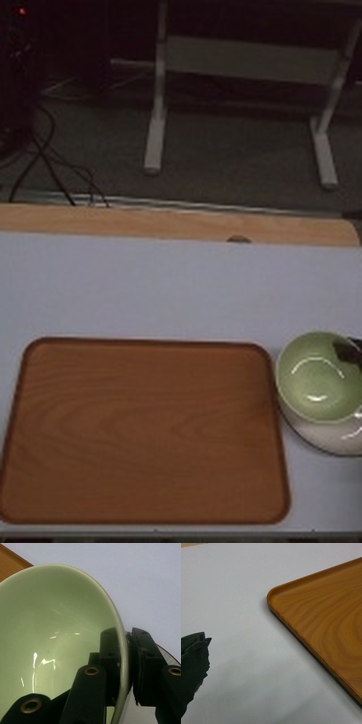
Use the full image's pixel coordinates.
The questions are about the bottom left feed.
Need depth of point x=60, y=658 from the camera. 0.177 m
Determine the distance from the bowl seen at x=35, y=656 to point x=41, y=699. 0.125 m
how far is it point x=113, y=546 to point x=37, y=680 0.258 m
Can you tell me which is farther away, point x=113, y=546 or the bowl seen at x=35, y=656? Point x=113, y=546
